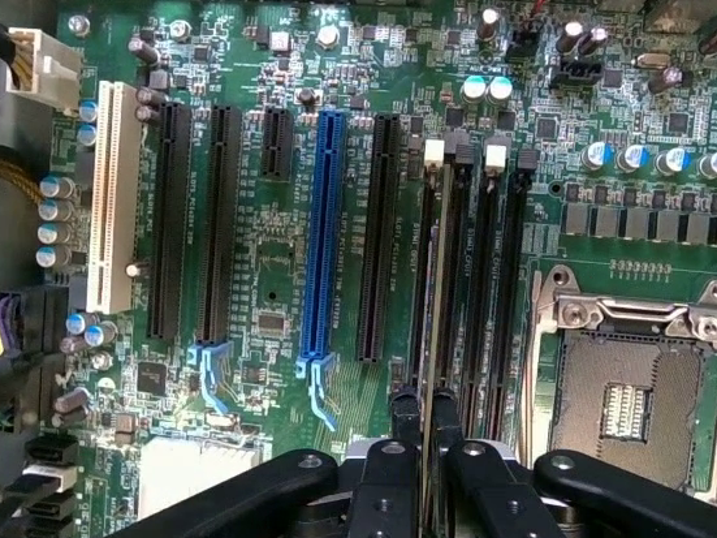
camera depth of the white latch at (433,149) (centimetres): 17.1
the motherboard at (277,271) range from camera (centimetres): 20.0
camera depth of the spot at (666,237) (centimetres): 17.3
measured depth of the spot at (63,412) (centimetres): 20.2
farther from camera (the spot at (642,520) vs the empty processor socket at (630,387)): empty processor socket at (630,387)
